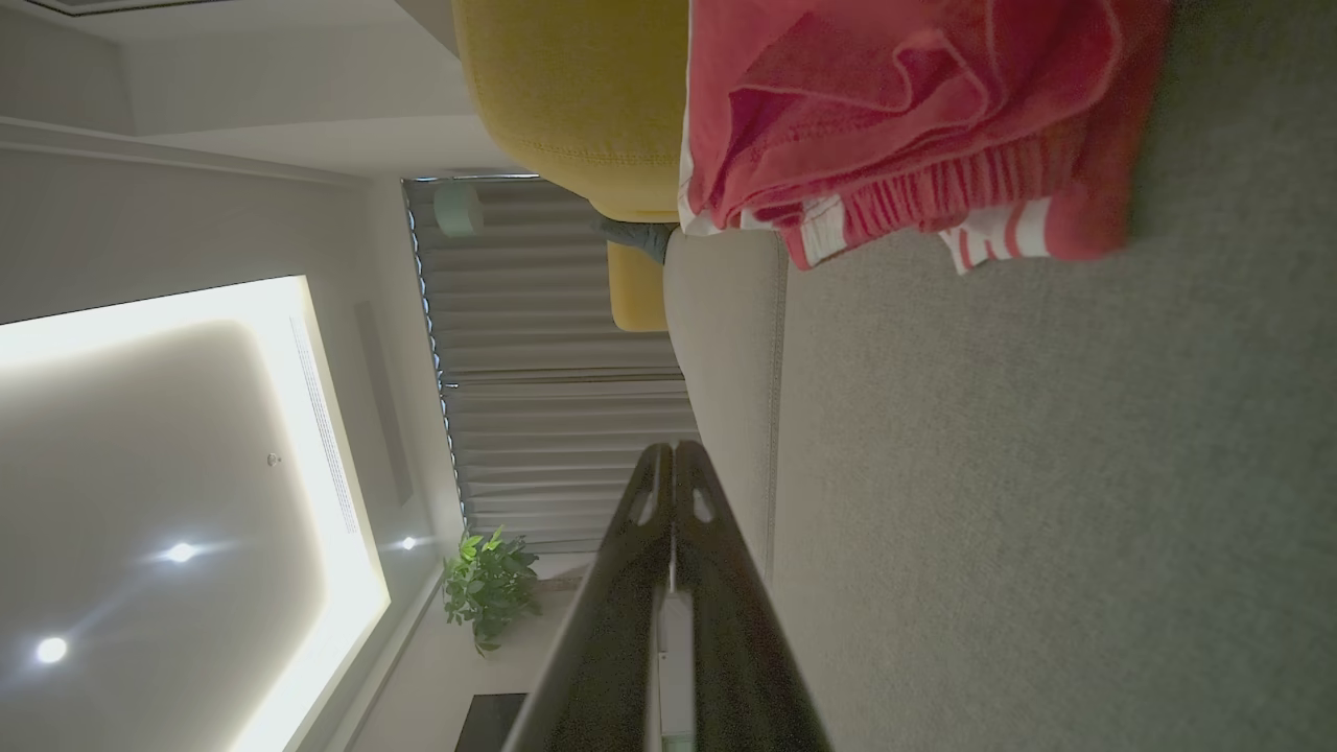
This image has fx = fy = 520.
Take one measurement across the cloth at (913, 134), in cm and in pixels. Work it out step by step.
True span: about 14.1 cm
Opposite edges: (684, 134), (1139, 134)
Apparent span = 1139 - 684 = 455 px
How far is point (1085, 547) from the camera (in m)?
0.137
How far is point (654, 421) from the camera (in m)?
4.141
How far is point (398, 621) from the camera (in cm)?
379.1
